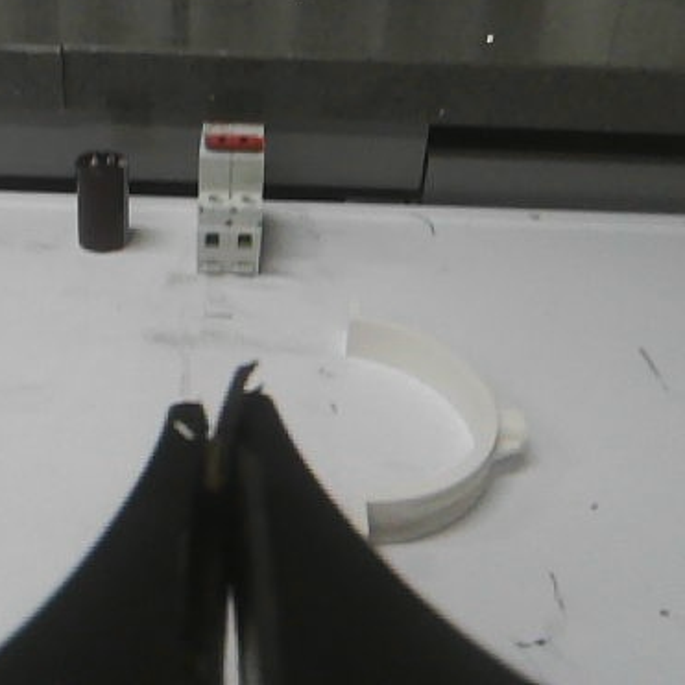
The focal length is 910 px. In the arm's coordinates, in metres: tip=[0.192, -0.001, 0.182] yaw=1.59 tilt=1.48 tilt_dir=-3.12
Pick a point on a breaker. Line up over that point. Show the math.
Breaker: pixel (233, 148)
Where the gripper would land: below the image
Offset right in the image ≈ 0.008 m
Offset up in the image ≈ 0.365 m
Image right, in the arm's axes = (cos(yaw), sin(yaw)) = (cos(1.59), sin(1.59)) = (-0.019, 1.000)
Image up, in the arm's axes = (-sin(yaw), cos(yaw)) = (-1.000, -0.019)
Move = offset right · image right + offset up · image up = 0.008 · (-0.019, 1.000) + 0.365 · (-1.000, -0.019) = (-0.365, 0.001) m
Goal = tip + move = (0.192, -0.001) + (-0.365, 0.001) = (-0.173, 0.000) m
Distance to move = √((-0.365)² + 0.001²) = 0.365 m
Lined up before the move (within 0.02 m)? 0.365 ≥ 0.02, so no
